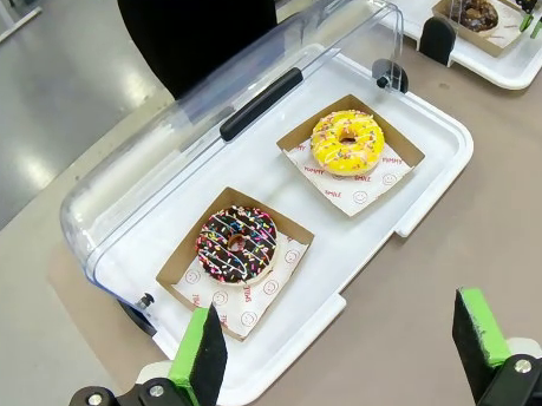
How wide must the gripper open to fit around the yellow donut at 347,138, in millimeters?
91 millimeters
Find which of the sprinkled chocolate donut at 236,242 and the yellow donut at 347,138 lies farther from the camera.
The yellow donut
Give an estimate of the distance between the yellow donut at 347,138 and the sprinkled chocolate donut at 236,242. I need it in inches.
7.6 inches
